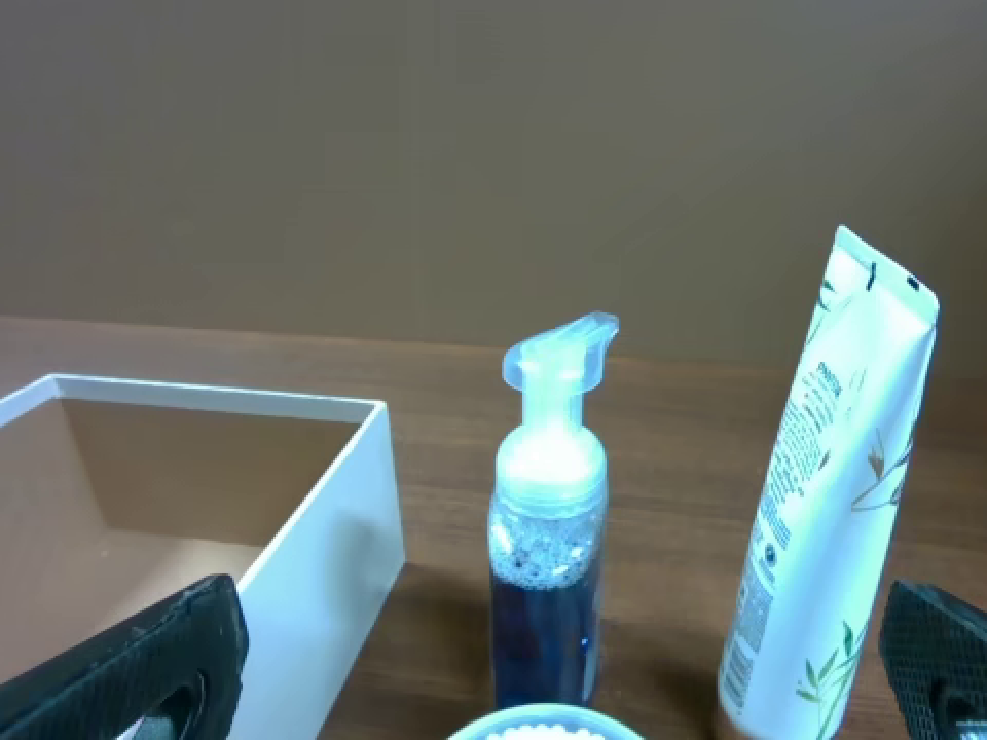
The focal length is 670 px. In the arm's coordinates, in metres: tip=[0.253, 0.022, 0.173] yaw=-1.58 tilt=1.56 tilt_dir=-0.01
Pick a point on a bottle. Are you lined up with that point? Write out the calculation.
Bottle: at (550, 494)
Going straight down, the gripper lands: below the image
Gap right in the image ≈ -0.010 m
Gap up in the image ≈ 0.128 m
Image right, in the arm's axes = (cos(yaw), sin(yaw)) = (cos(-1.58), sin(-1.58)) = (-0.009, -1.000)
Image up, in the arm's axes = (-sin(yaw), cos(yaw)) = (1.000, -0.009)
Move = gap right * image right + gap up * image up = -0.010 * (-0.009, -1.000) + 0.128 * (1.000, -0.009) = (0.128, 0.009) m
Target = tip + move = (0.253, 0.022) + (0.128, 0.009) = (0.381, 0.031) m
Distance to move = sqrt(0.128^2 + 0.009^2) = 0.128 m
Lined up (within 0.02 m)? 0.128 >= 0.02, so no
